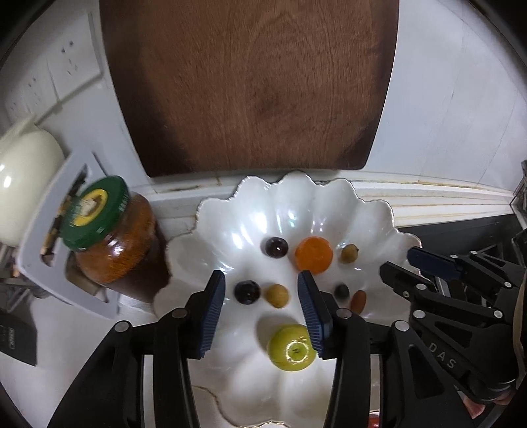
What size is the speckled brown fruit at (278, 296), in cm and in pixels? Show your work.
Real size ≈ 2.6 cm
Endpoints: (268, 286), (286, 304)
Size in the image = √((286 - 268)² + (304 - 286)²) = 25 px
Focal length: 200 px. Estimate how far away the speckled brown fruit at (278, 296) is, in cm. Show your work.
Depth = focal length × real size / size in the image = 200 × 2.6 / 25 = 20.8 cm
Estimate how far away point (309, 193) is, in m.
0.26
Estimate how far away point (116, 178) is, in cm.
14.9
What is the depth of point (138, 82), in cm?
12.5
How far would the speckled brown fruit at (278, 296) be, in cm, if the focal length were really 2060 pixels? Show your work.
Depth = focal length × real size / size in the image = 2060 × 2.6 / 25 = 214.2 cm
